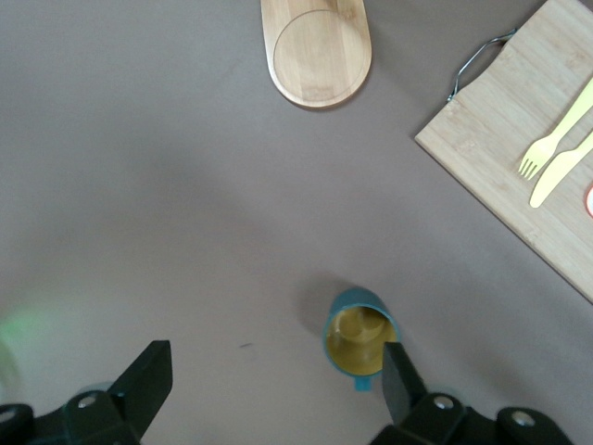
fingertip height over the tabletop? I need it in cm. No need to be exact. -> 32
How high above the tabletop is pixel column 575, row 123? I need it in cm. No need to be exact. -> 2
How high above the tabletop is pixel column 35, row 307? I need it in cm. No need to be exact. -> 0
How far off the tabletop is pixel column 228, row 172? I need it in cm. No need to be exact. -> 0
